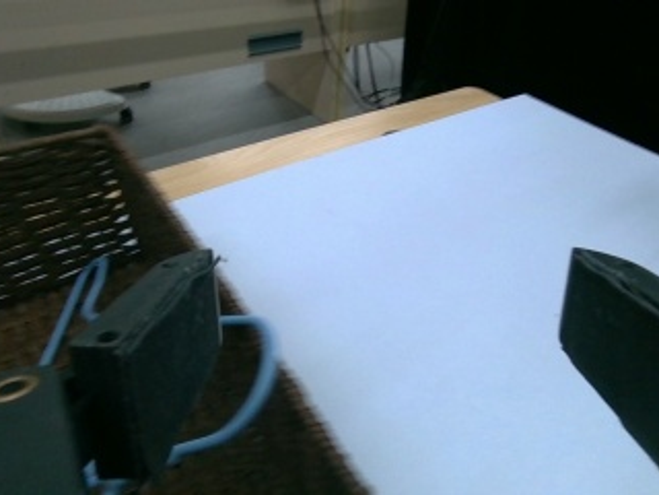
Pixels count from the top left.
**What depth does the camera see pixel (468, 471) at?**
26.0 cm.

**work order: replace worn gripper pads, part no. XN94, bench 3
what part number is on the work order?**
the part number is XN94.

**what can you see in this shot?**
a brown woven basket with a blue cord in it, a big white sheet on a wooden table, dark gripper fingers, and some cables and furniture in the background.

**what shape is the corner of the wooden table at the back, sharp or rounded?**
rounded

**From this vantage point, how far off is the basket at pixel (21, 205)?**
30.6 cm.

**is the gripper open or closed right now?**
it's open

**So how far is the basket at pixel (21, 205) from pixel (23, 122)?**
171.8 cm.

